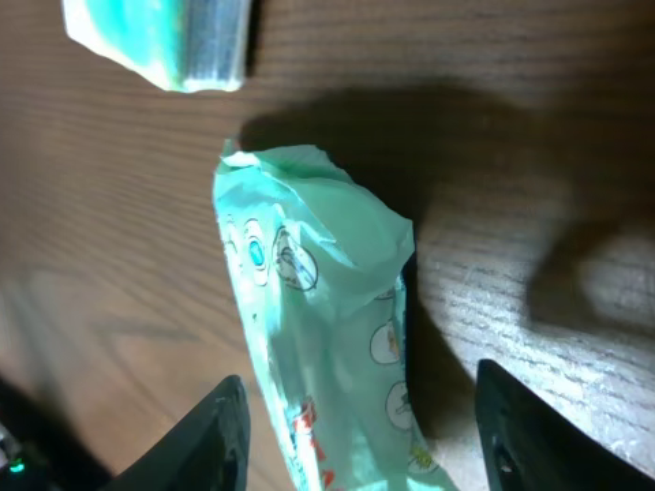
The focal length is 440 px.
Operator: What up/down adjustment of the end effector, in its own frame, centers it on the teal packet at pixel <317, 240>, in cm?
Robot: Move 3.3 centimetres up.
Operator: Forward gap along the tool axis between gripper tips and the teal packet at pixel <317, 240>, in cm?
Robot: Around 1.3 centimetres to go.
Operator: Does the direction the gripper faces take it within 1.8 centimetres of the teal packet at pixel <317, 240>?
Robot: No
